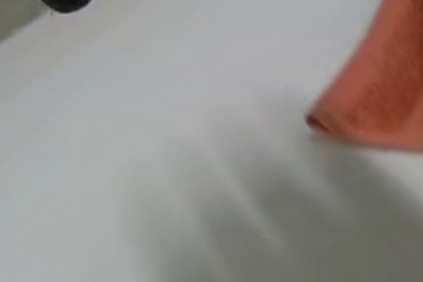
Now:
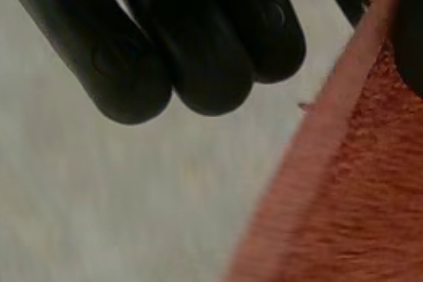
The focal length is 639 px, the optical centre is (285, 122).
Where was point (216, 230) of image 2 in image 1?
out of view
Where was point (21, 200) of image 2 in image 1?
out of view
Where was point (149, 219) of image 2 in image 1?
out of view
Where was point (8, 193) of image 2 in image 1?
out of view
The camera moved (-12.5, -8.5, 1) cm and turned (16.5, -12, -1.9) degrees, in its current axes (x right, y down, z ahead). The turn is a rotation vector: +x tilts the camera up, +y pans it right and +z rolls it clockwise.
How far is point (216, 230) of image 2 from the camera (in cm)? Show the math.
Same point in image 1: out of view, so can't triangulate
Estimated depth ≈ 64.1 cm
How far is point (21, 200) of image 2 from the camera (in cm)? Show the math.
Same point in image 1: out of view, so can't triangulate
Estimated depth ≈ 59.6 cm
